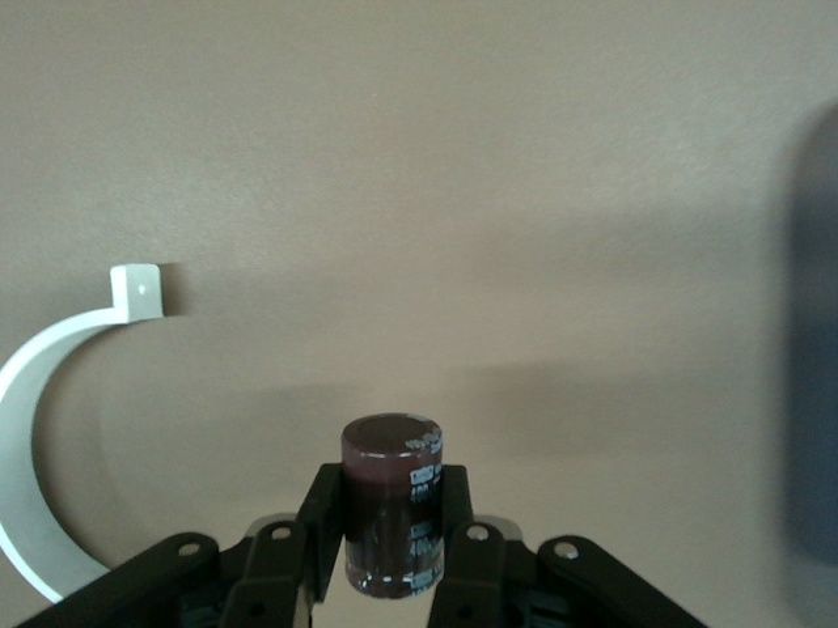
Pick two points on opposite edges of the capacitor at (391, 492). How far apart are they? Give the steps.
Real size ≈ 5.2 cm
Endpoints: (391, 413), (393, 598)
Apparent size = sqrt((393 - 391)^2 + (598 - 413)^2) = 185 px
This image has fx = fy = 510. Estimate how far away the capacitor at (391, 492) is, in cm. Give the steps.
Distance = focal length * real size / apparent size = 510 * 5.2 / 185 = 14.3 cm
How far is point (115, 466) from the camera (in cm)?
25.5
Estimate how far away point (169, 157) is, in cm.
22.9
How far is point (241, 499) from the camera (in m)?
0.26
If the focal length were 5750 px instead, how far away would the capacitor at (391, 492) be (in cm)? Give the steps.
Distance = focal length * real size / apparent size = 5750 * 5.2 / 185 = 161.6 cm
